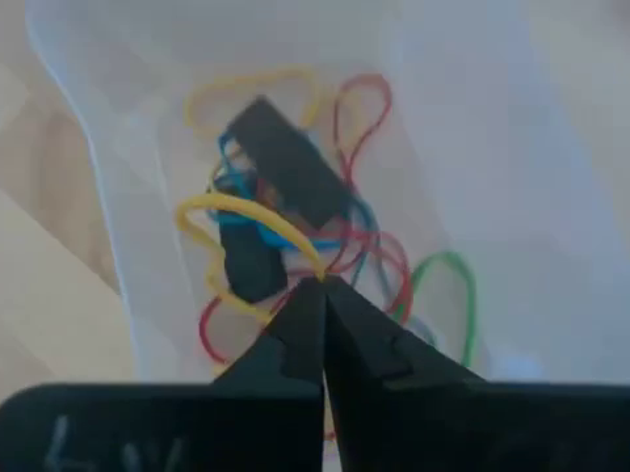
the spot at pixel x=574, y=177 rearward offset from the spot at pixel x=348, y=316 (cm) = 11.8
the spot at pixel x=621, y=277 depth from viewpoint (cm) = 19.2
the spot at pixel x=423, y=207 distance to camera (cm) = 19.6
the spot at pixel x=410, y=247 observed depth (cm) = 19.3
